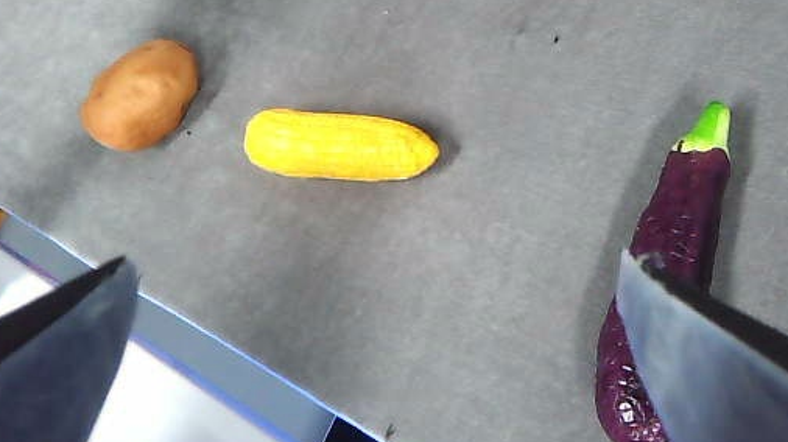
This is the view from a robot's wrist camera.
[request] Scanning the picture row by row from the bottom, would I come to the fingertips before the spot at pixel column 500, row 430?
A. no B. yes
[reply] A. no
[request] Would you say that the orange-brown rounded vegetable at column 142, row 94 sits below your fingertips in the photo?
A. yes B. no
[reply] B. no
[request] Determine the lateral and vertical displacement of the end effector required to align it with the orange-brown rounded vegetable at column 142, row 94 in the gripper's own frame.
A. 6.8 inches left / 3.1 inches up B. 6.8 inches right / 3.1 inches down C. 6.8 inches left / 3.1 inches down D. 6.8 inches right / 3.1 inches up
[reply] C. 6.8 inches left / 3.1 inches down
